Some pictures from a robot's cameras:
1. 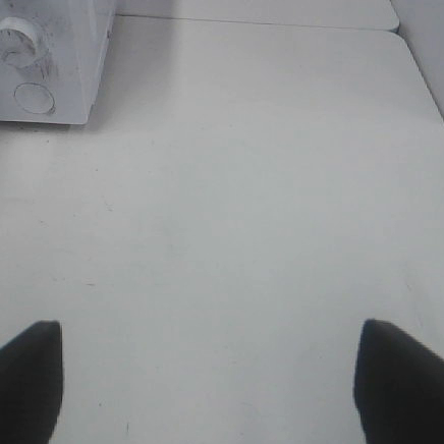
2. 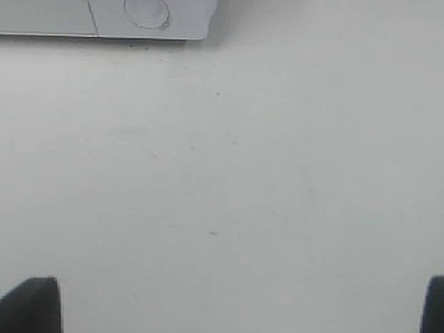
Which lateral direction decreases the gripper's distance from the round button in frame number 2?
left
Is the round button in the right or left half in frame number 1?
left
